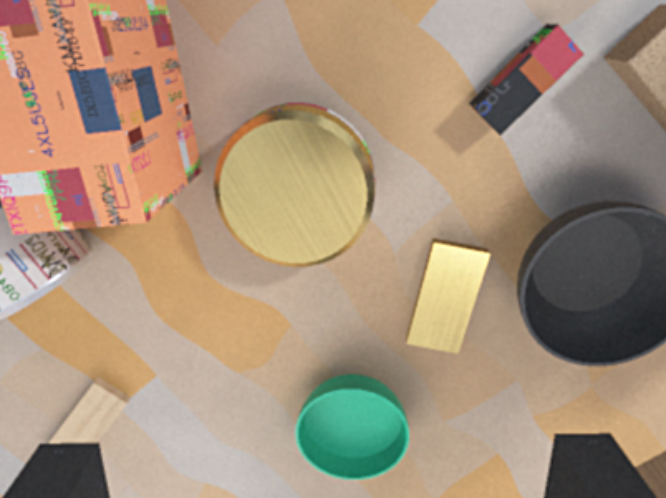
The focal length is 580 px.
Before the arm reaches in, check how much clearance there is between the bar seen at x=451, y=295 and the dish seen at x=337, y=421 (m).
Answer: 0.035 metres
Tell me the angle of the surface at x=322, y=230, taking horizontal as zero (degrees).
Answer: 0°
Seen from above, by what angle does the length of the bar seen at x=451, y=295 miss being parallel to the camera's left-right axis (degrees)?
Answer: 80°
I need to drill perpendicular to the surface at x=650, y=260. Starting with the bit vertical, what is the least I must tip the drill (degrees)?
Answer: 52°
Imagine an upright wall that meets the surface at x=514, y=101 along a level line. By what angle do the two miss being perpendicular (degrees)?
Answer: 0°
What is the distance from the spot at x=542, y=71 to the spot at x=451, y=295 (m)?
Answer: 0.134 metres
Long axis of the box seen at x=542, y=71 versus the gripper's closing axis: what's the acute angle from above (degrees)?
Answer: 48°
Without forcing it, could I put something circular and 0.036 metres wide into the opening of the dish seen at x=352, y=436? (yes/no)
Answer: yes
